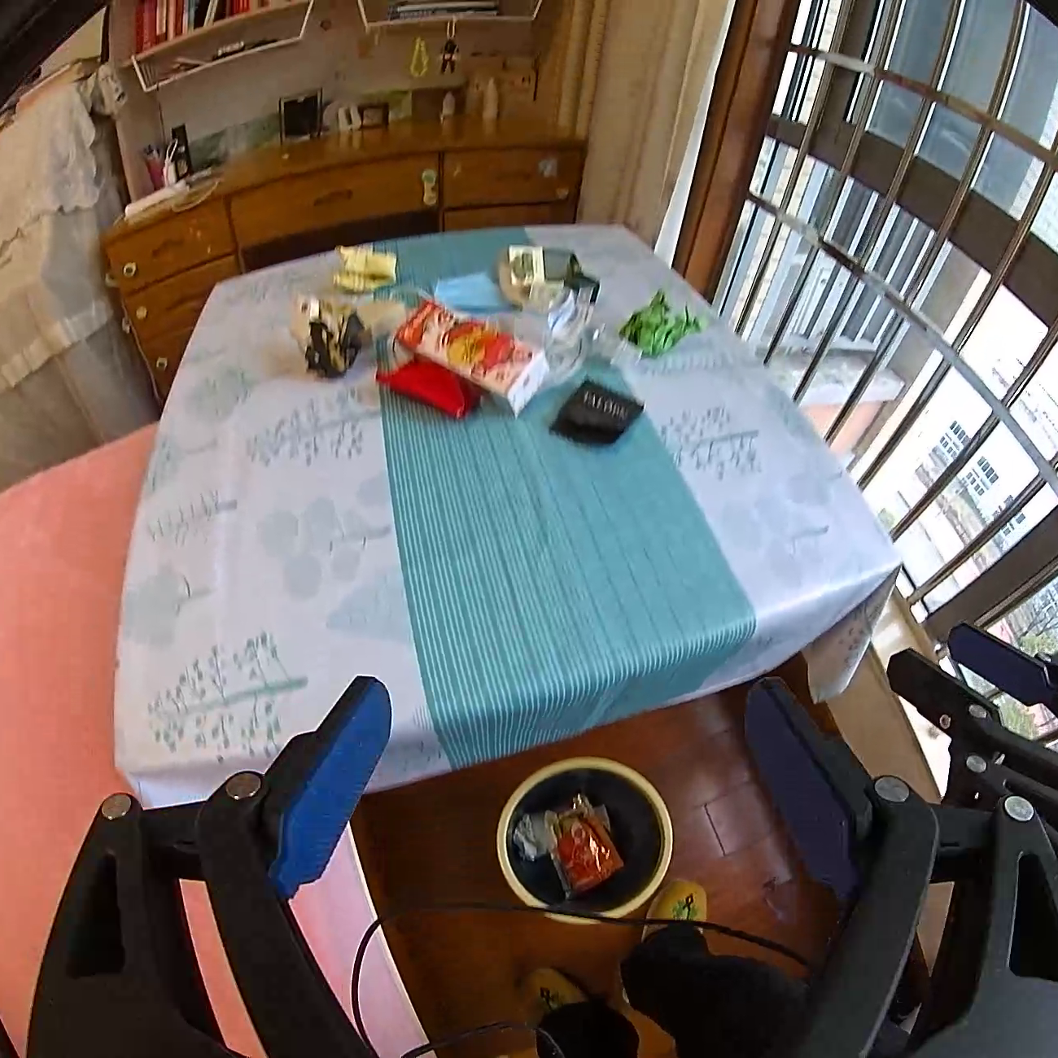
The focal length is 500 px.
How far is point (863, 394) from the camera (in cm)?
77.0
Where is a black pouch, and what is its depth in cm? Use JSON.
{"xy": [594, 411], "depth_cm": 41.6}
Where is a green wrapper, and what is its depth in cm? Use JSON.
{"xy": [660, 322], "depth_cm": 46.3}
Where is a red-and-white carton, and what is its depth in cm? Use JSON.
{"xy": [474, 352], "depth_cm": 39.1}
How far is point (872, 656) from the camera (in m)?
0.733
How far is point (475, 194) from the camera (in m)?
0.935
